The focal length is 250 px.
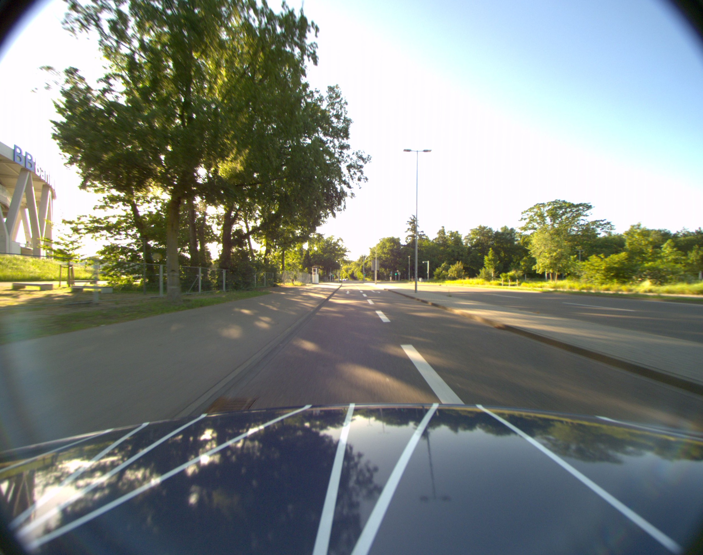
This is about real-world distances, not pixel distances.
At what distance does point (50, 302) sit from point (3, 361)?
12.4 meters

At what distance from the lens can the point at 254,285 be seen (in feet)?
91.2

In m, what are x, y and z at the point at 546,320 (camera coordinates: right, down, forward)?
(5.90, 1.24, 7.53)

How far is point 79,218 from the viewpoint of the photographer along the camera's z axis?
64.7 ft

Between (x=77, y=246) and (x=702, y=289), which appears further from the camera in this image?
(x=77, y=246)

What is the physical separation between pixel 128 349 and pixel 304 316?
18.9 feet

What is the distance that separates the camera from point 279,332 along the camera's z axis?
7.43m

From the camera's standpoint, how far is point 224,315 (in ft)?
32.8

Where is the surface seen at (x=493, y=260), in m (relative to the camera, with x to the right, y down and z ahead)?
(23.58, -3.28, 41.50)

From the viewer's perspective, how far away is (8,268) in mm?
32929

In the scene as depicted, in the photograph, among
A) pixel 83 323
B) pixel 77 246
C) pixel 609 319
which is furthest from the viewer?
pixel 77 246

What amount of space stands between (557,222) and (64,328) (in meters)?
94.8

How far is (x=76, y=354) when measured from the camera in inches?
194

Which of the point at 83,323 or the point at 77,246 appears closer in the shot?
the point at 83,323

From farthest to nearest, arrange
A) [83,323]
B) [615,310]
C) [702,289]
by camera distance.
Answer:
[702,289], [615,310], [83,323]

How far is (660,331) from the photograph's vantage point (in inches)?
252

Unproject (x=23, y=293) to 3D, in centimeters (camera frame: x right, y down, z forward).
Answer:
(-2082, 84, 1561)

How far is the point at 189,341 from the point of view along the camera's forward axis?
6.08 meters

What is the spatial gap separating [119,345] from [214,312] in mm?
5113

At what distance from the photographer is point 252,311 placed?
1143 centimetres

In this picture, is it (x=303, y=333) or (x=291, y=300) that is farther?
(x=291, y=300)

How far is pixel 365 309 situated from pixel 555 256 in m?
26.0

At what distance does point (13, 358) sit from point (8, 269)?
159ft
